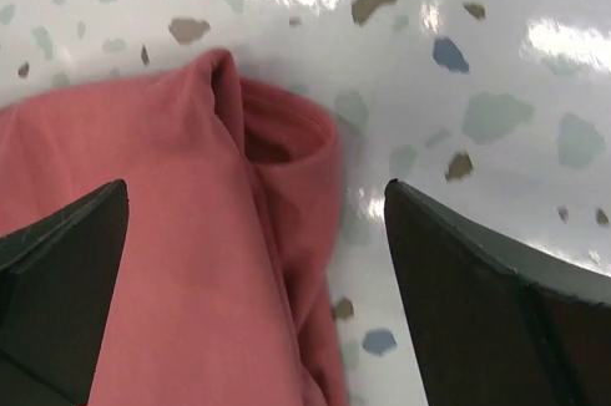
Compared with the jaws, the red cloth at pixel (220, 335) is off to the left.
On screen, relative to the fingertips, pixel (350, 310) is lower.
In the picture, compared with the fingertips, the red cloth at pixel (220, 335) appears lower.
